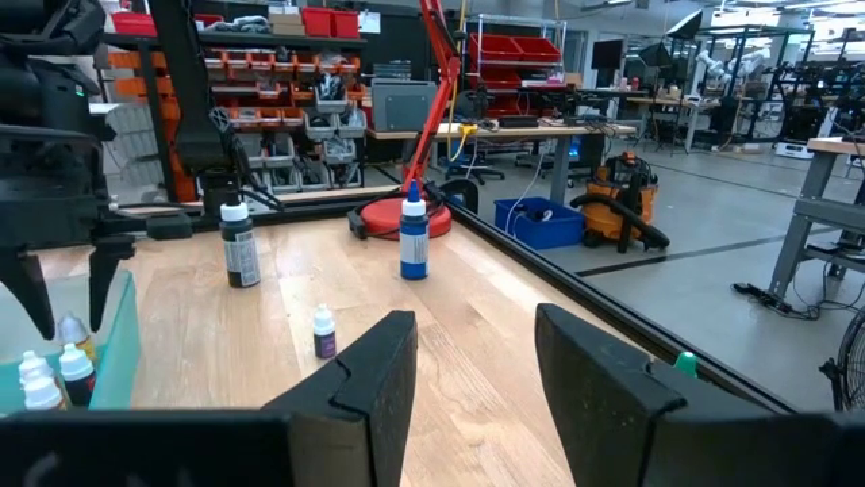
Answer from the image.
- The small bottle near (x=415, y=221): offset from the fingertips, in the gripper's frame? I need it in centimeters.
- In the gripper's frame, the offset from the fingertips to the small bottle near (x=415, y=221) is 3.3 centimetres left, 9.8 centimetres down and 39.3 centimetres forward.
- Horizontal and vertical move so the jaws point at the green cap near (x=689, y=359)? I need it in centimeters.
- Move the gripper 10.7 centimetres right and 6.4 centimetres down.
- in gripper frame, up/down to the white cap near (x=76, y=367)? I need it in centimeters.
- About 13.4 centimetres down.
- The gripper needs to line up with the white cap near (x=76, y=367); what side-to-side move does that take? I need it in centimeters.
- That's 26.6 centimetres left.
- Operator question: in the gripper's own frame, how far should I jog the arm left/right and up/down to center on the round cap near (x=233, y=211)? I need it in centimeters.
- The sideways and vertical offset from the gripper's axis to the round cap near (x=233, y=211) is 23.3 centimetres left and 7.9 centimetres down.
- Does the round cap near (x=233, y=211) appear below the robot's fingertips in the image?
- No.
